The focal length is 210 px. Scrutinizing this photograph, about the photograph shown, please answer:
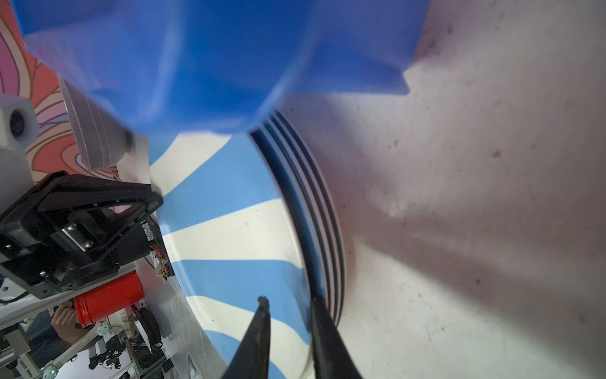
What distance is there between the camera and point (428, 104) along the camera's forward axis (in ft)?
0.265

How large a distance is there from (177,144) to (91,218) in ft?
0.373

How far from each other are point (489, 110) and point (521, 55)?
0.015 metres

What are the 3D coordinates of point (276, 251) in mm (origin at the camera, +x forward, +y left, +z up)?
(113, 8, -31)

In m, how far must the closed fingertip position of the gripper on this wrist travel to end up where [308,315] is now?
0.013

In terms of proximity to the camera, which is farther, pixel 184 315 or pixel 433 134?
pixel 184 315

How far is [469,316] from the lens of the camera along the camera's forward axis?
0.091 meters

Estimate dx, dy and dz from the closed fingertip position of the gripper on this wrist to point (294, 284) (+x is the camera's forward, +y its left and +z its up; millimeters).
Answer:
(10, -3, 6)

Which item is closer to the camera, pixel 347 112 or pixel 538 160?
pixel 538 160

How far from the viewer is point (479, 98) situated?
0.233 feet

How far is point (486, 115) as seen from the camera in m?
0.071

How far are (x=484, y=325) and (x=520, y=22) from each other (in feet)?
0.336

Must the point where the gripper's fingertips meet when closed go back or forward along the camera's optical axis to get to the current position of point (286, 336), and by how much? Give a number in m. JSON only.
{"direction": "forward", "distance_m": 0.031}

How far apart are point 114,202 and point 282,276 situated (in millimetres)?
178

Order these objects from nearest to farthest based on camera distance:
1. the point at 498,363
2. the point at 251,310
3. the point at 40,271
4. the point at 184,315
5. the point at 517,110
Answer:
the point at 517,110, the point at 498,363, the point at 251,310, the point at 40,271, the point at 184,315

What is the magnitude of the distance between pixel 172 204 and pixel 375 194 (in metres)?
0.184

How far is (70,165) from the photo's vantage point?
1.787 ft

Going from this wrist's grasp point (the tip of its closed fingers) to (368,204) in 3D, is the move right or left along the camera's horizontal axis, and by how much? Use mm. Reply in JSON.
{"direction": "right", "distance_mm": 41}

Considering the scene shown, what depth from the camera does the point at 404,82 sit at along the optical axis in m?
0.084

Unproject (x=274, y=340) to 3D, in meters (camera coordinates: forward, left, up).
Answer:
(0.136, 0.011, -0.091)

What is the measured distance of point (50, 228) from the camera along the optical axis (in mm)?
171

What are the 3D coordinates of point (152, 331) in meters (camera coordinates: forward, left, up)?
(0.643, 0.420, -0.407)

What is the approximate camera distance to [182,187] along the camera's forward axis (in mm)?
180

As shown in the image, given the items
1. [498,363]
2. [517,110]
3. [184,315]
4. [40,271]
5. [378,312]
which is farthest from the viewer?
[184,315]

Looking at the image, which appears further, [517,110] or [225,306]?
[225,306]

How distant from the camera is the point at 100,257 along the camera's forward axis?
0.657ft

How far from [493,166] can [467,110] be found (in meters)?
0.020
